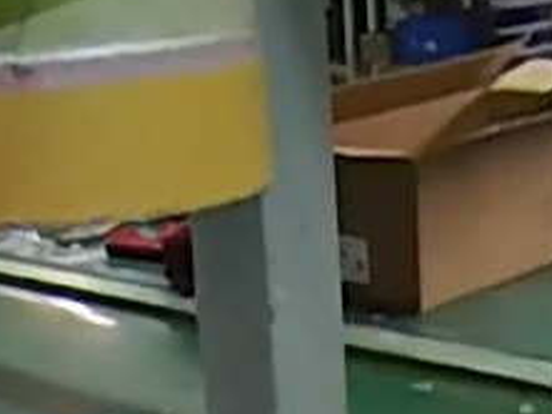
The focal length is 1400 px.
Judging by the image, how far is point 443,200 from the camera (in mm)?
1168

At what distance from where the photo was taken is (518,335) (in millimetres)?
1268

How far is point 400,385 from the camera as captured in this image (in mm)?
974

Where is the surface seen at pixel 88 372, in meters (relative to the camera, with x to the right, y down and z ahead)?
(-0.221, 0.197, 1.644)

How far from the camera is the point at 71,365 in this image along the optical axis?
165.3 cm

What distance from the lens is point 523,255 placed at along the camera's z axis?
123.4 cm

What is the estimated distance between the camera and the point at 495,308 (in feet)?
4.066

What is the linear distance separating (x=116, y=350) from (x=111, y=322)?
35mm

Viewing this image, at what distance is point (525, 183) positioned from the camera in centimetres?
121.8

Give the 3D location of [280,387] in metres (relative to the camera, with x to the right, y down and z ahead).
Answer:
(0.002, 0.067, 0.520)

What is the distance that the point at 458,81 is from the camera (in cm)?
139.3

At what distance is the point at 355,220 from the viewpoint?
1.186 m

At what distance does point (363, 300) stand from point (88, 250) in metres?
0.387

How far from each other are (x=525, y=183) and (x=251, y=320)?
73.8 cm

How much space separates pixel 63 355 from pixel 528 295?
0.618 m

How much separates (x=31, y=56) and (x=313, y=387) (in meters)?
0.194

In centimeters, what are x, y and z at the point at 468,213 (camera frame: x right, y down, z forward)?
(16.0, 0.5, 118.7)

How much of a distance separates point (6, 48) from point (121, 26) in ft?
0.118

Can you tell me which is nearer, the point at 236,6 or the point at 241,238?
the point at 236,6
